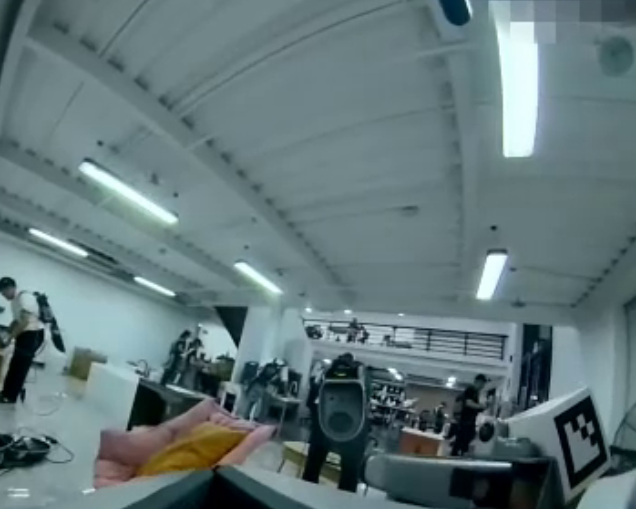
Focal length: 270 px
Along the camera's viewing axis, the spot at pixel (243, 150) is 251.7 centimetres out.
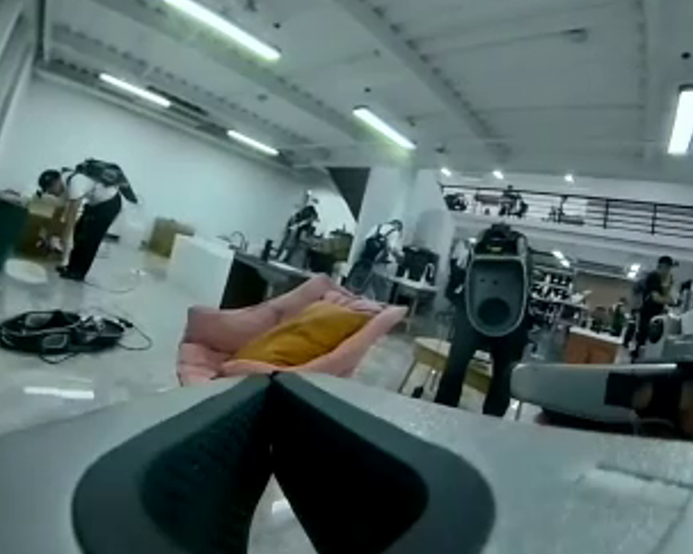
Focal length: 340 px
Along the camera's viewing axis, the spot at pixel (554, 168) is 440.6 centimetres out.
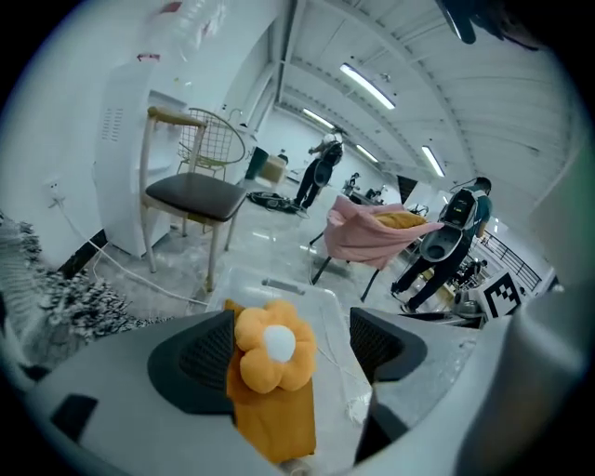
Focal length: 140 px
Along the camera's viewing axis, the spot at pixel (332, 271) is 125.6 centimetres out.
